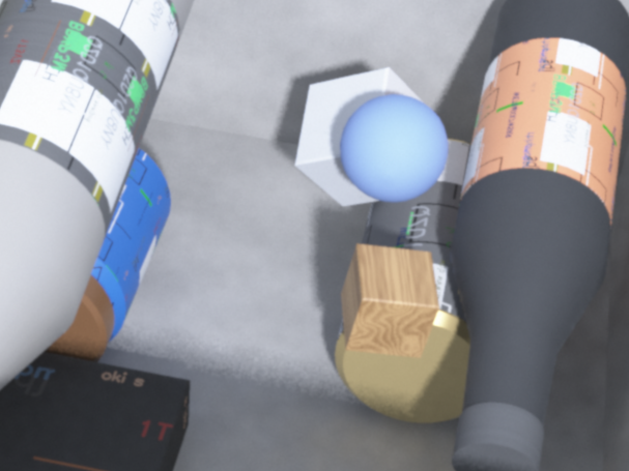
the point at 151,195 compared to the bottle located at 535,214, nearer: the bottle located at 535,214
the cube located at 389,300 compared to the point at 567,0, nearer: the cube located at 389,300
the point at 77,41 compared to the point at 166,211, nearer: the point at 77,41
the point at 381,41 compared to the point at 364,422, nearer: the point at 364,422
